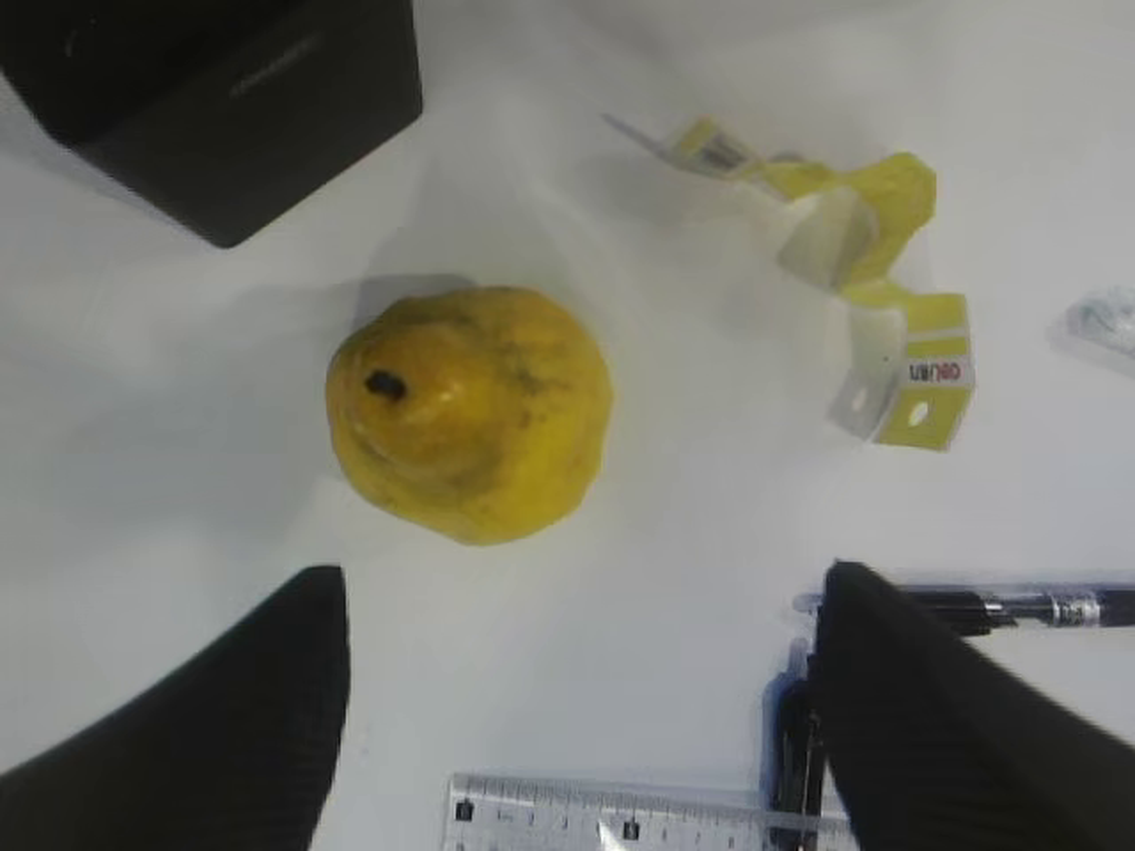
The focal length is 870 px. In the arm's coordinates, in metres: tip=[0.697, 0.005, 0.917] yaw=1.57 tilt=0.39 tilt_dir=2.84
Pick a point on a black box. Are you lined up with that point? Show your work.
Black box: at (222, 107)
Going straight down, the gripper lands at: (532, 527)
Error right in the picture ≈ -0.065 m
Error up in the picture ≈ 0.090 m
Picture right, in the arm's axes = (cos(yaw), sin(yaw)) = (cos(1.57), sin(1.57)) = (0.001, 1.000)
Picture up, in the arm's axes = (-sin(yaw), cos(yaw)) = (-1.000, 0.001)
Move = error right * picture right + error up * picture up = -0.065 * (0.001, 1.000) + 0.090 * (-1.000, 0.001) = (-0.090, -0.065) m
Goal = tip + move = (0.697, 0.005) + (-0.090, -0.065) = (0.607, -0.060) m
Distance to move = sqrt((-0.090)^2 + (-0.065)^2) = 0.111 m
Lined up (within 0.02 m)? 0.111 >= 0.02, so no
